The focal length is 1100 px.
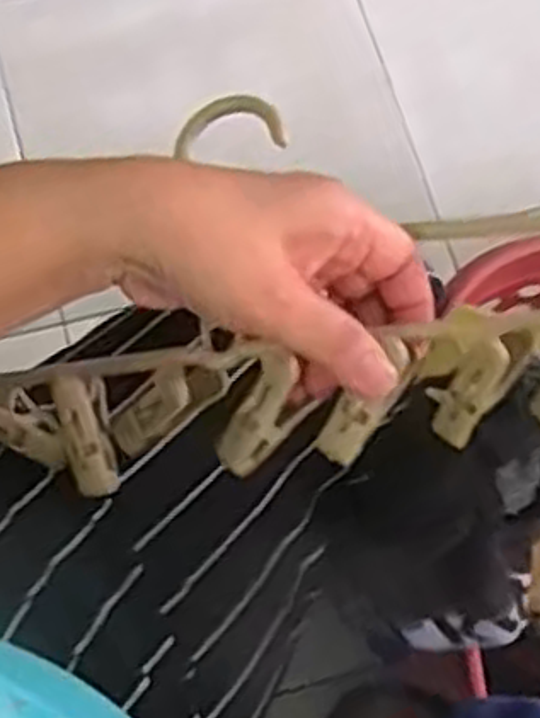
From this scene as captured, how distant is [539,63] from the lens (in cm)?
124.0

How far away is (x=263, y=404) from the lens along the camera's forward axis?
44.1cm

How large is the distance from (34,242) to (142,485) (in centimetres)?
14.0

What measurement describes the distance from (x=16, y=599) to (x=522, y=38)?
0.989 m

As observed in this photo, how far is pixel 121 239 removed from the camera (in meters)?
0.390

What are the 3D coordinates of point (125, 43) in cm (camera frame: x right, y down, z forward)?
(-15.8, -34.1, 121.1)

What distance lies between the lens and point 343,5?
1.233 meters

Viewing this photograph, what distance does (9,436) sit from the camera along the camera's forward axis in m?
0.475

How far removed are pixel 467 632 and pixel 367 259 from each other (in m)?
0.237

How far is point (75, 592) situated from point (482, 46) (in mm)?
948

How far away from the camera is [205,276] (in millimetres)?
390

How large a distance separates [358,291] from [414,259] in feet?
0.086

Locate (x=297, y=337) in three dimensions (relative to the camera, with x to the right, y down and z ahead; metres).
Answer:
(0.010, -0.007, 0.401)

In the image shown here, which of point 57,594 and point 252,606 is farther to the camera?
point 252,606

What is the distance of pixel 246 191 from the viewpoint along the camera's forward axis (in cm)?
39.9

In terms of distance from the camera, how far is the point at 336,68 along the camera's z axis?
4.000ft

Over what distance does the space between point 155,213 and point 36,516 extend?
0.158 metres

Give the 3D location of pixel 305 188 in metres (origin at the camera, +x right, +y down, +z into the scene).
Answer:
(0.013, -0.062, 0.410)

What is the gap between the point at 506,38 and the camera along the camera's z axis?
49.03 inches
